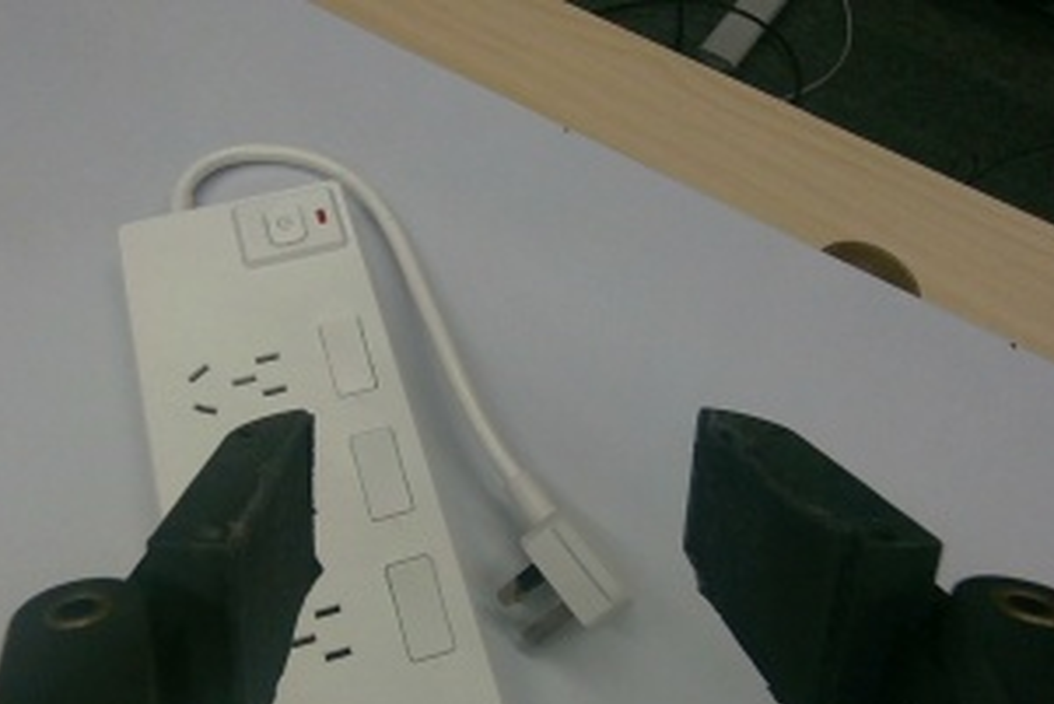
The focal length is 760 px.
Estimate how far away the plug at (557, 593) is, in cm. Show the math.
Real span ≈ 2.6 cm
Edges: (526, 556), (585, 626)
Span in the image = √((585 - 526)² + (626 - 556)²) = 92 px
Depth = focal length · real span / span in the image = 760 · 2.6 / 92 = 21.5 cm
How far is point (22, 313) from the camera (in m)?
0.291
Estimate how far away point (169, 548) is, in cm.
7.0
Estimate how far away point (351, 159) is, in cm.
32.6
